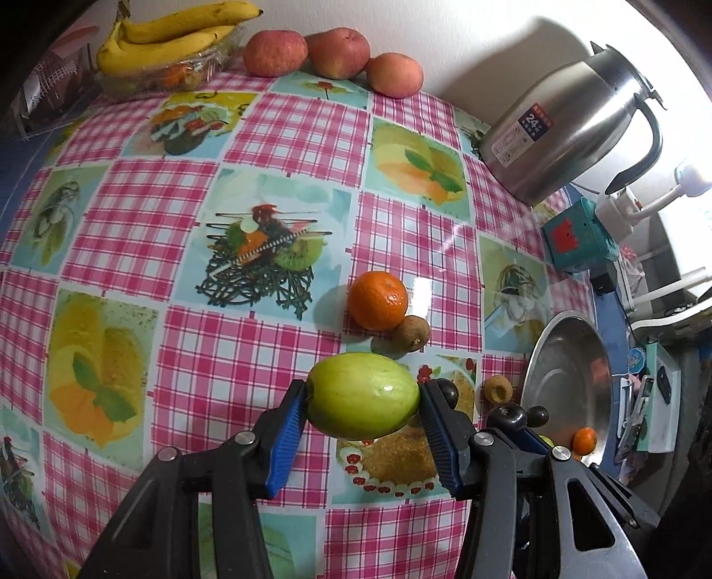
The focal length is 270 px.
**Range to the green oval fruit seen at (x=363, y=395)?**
0.101 meters

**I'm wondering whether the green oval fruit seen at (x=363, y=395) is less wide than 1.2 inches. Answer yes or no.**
no

